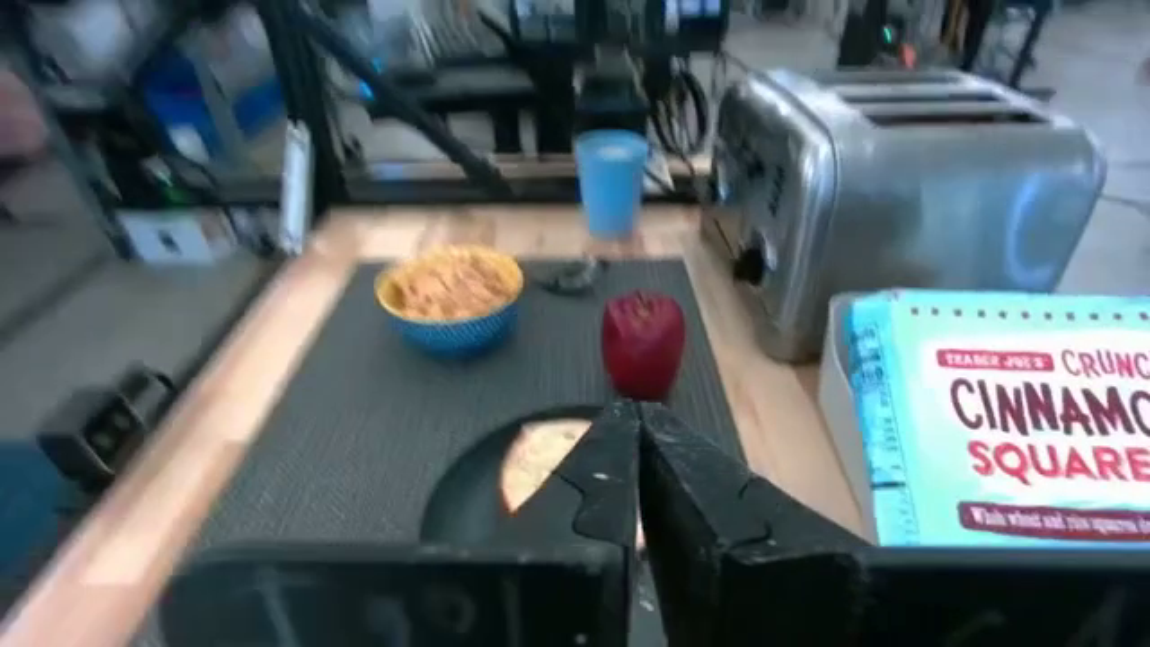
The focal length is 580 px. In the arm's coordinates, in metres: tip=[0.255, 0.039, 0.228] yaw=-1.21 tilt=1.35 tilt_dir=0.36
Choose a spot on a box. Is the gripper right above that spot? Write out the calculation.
Box: pixel (1007, 423)
Going straight down, the gripper lands: below the image
Gap right in the image ~ 0.187 m
Gap up in the image ~ 0.119 m
Image right, in the arm's axes = (cos(yaw), sin(yaw)) = (cos(-1.21), sin(-1.21)) = (0.353, -0.936)
Image up, in the arm's axes = (-sin(yaw), cos(yaw)) = (0.936, 0.353)
Move = gap right * image right + gap up * image up = 0.187 * (0.353, -0.936) + 0.119 * (0.936, 0.353) = (0.177, -0.133) m
New position = tip + move = (0.255, 0.039) + (0.177, -0.133) = (0.432, -0.094) m
Length of the move = sqrt(0.177**2 + (-0.133)**2) = 0.221 m
Lined up (within 0.02 m)? 0.221 >= 0.02, so no
